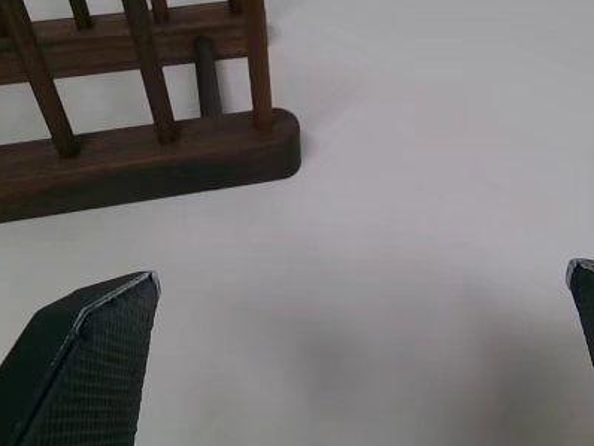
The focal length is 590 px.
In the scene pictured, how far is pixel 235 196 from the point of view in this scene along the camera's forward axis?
233 millimetres

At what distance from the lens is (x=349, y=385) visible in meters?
0.173

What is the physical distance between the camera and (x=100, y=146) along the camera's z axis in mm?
229

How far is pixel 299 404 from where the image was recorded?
6.60 inches

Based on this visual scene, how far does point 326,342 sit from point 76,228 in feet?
0.353

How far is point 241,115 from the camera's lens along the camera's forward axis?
23.8 cm

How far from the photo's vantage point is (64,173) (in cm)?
22.2

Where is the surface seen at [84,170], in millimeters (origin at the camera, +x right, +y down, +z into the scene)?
(-79, -19, 221)

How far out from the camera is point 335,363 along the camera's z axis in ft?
0.582

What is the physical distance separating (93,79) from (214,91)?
7.7 centimetres

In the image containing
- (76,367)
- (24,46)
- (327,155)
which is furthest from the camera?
(327,155)

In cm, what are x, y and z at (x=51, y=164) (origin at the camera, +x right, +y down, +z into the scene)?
(-9.2, -2.2, 22.5)

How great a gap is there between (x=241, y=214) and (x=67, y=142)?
0.068m

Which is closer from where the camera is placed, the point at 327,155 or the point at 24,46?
the point at 24,46

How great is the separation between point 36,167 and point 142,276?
152 mm

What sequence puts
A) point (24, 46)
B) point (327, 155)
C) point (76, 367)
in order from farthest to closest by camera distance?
point (327, 155)
point (24, 46)
point (76, 367)

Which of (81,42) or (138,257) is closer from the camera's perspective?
(138,257)

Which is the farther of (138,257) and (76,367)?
(138,257)

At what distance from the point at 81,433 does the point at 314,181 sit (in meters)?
0.176

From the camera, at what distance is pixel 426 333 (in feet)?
0.598

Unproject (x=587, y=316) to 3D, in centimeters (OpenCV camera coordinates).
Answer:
(4.8, 1.6, 9.5)

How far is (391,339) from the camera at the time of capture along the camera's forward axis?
182mm

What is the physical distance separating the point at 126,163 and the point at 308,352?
10.1 cm
